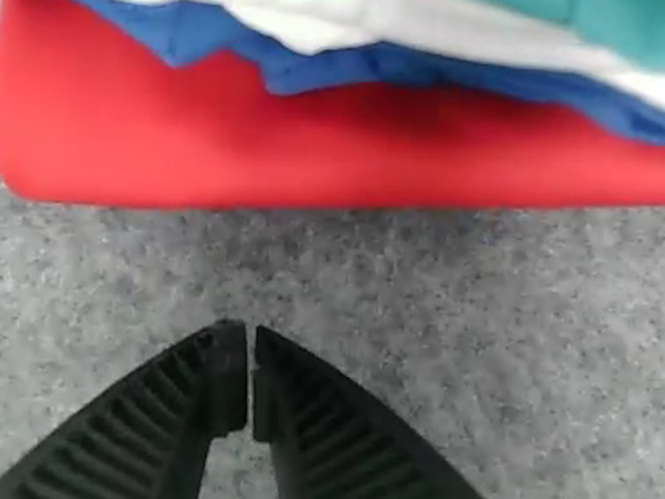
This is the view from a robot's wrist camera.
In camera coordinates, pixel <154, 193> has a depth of eleven centimetres.
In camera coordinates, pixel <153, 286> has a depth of fourteen centimetres.
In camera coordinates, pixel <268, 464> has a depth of fourteen centimetres.
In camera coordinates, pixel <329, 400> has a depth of eleven centimetres.
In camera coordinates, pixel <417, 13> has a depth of eight centimetres.
